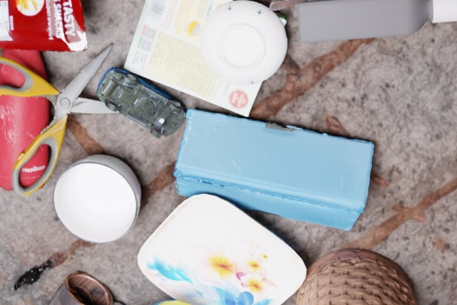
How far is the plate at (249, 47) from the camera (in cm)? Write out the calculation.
Edge pixels: (199, 42), (287, 42)
Real size ≈ 10.4 cm
Apparent size = 287 − 199 = 88 px
Focal length ≈ 800 px
Depth = focal length × real size ÷ apparent size = 800 × 10.4 ÷ 88 = 94.5 cm
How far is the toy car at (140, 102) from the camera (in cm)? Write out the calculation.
Edge pixels: (101, 77), (180, 126)
Real size ≈ 11.8 cm
Apparent size = √((180 − 101)² + (126 − 77)²) = 93 px
Depth = focal length × real size ÷ apparent size = 800 × 11.8 ÷ 93 = 101.5 cm
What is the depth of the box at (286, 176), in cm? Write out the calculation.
Edge pixels: (178, 150), (368, 188)
Real size ≈ 24.4 cm
Apparent size = √((368 − 178)² + (188 − 150)²) = 194 px
Depth = focal length × real size ÷ apparent size = 800 × 24.4 ÷ 194 = 100.6 cm
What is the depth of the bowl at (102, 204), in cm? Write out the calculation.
Edge pixels: (98, 154), (98, 243)
Real size ≈ 11.7 cm
Apparent size = 243 − 154 = 89 px
Depth = focal length × real size ÷ apparent size = 800 × 11.7 ÷ 89 = 105.2 cm
